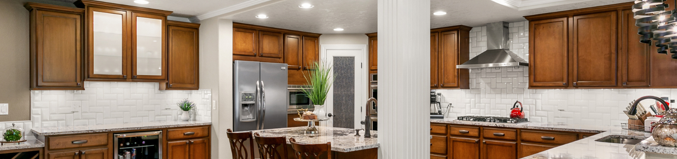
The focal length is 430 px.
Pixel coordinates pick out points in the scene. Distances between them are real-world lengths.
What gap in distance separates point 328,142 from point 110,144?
2.80 m

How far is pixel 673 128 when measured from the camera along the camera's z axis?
163cm

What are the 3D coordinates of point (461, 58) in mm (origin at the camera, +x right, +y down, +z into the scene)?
(1596, -277, 5595)

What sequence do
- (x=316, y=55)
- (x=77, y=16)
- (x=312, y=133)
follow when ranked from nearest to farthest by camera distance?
(x=312, y=133) < (x=77, y=16) < (x=316, y=55)

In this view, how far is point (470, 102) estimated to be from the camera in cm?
571

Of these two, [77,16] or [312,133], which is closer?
[312,133]

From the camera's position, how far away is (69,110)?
4.79 metres

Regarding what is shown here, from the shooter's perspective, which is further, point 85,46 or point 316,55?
point 316,55

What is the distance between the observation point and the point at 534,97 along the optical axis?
17.0 ft

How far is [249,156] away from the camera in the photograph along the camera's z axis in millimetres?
5121

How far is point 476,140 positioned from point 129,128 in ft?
12.4

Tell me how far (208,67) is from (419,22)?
329cm

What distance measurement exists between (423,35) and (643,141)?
1.46m

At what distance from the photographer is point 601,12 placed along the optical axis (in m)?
4.43

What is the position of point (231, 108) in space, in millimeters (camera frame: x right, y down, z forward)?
(-1319, 365, 5420)

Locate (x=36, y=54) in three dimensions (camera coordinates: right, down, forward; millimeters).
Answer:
(-2959, -245, 4327)

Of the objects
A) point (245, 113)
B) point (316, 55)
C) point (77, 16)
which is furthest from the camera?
point (316, 55)

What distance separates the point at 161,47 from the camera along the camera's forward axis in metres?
5.10

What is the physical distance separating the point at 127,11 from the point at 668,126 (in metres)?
4.86

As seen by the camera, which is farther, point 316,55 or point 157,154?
point 316,55

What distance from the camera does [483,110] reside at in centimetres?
561

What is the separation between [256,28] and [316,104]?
1997 millimetres

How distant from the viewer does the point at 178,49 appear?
17.5ft
